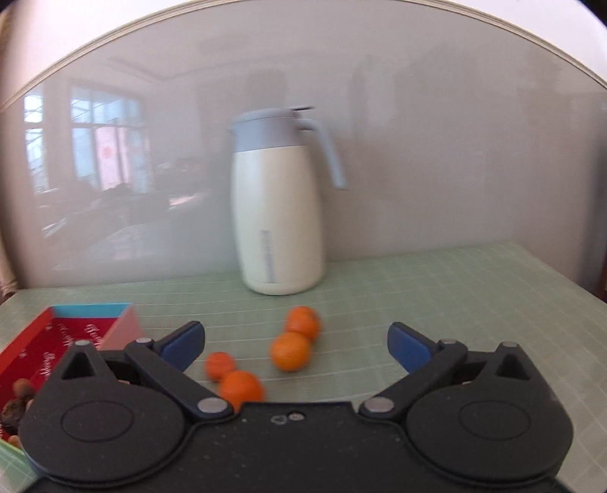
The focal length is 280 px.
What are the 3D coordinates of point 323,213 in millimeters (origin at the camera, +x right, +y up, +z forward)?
(47, 80, 499)

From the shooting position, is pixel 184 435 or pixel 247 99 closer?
pixel 184 435

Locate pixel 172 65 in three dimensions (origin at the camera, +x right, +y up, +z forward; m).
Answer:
(-0.234, 0.361, 0.399)

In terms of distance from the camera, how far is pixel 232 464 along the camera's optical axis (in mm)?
40

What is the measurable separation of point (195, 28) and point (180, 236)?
0.42 meters

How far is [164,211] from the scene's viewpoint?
1.619ft

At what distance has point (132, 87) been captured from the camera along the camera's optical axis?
1.336 ft

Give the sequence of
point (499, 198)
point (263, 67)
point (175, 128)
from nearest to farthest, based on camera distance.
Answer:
1. point (263, 67)
2. point (175, 128)
3. point (499, 198)

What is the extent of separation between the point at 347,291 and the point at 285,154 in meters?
0.21

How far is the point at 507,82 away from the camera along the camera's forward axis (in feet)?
1.32

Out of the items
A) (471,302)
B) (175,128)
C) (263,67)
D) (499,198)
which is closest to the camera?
(471,302)

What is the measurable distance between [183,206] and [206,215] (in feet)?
0.16

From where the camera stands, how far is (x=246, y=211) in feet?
1.26

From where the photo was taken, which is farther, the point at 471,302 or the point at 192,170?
the point at 192,170

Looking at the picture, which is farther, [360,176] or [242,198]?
[360,176]

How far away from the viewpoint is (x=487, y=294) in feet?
1.11

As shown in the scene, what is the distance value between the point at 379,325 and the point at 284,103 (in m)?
0.39

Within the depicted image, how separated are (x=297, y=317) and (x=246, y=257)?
0.509 feet

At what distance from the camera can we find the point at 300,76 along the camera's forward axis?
0.42 m

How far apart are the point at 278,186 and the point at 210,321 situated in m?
0.20

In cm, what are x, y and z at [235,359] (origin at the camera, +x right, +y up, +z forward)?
(-6.7, -11.0, 28.7)

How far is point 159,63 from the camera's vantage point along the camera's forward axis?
0.40 metres

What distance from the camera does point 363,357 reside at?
274 mm
